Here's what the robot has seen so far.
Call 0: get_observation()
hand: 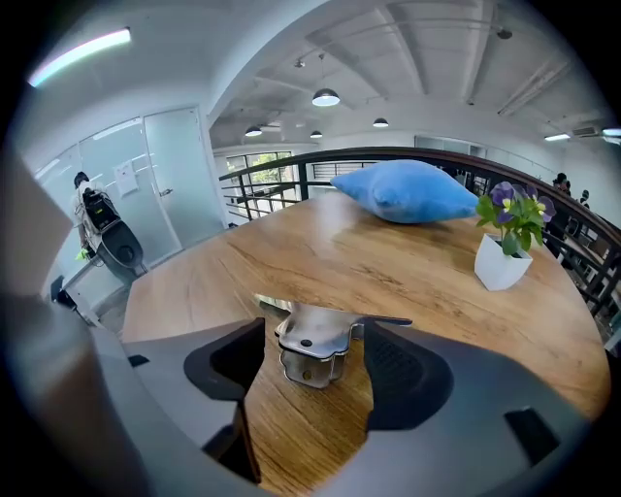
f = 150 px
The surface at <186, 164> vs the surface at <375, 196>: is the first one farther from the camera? Yes
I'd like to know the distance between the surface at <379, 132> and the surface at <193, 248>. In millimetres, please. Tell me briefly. Looks like 6926 mm.
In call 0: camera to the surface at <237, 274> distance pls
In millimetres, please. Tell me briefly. That's 225 mm.
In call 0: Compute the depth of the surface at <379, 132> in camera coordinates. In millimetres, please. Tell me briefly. Around 4523 mm.
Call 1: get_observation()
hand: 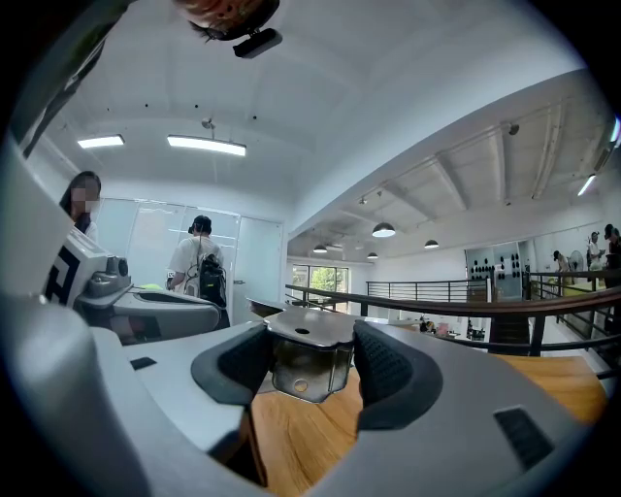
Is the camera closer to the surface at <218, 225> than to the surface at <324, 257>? Yes
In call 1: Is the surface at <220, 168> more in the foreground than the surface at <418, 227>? Yes
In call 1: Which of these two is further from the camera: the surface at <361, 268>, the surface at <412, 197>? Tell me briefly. The surface at <361, 268>, I'd say.
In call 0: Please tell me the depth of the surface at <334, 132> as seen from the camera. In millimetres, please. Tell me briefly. Depth: 5239 mm.
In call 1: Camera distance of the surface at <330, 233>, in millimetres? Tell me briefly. 6749 mm, roughly.
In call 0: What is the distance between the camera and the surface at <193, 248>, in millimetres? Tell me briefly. It's about 320 mm away.
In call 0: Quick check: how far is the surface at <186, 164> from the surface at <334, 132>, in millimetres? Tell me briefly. The distance is about 5869 mm.
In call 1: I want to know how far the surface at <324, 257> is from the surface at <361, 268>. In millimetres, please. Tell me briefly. I get 2200 mm.
